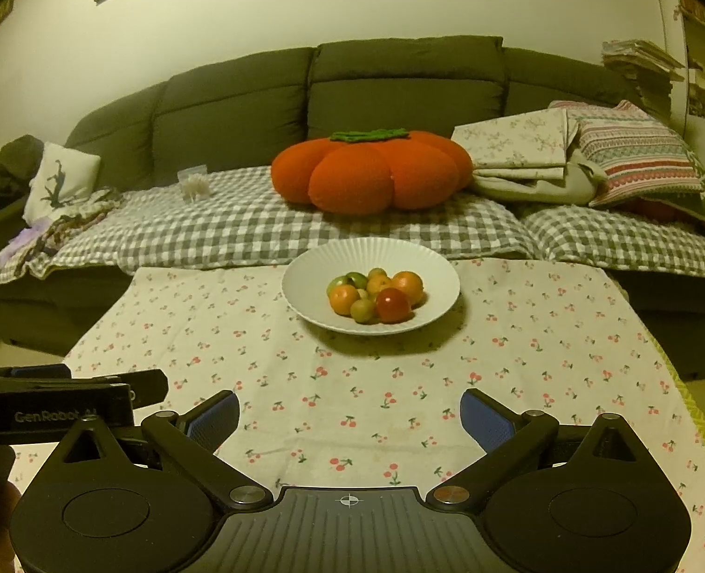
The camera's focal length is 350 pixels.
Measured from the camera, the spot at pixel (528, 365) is 12.7 inches away.
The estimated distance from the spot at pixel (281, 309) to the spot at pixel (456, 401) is 9.7 inches.
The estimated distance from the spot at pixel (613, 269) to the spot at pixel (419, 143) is 15.5 inches.
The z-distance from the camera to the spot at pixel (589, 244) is 18.8 inches.
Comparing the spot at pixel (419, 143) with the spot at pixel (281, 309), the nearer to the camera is the spot at pixel (281, 309).
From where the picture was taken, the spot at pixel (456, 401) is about 11.5 inches away.
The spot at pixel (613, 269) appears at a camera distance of 18.5 inches.
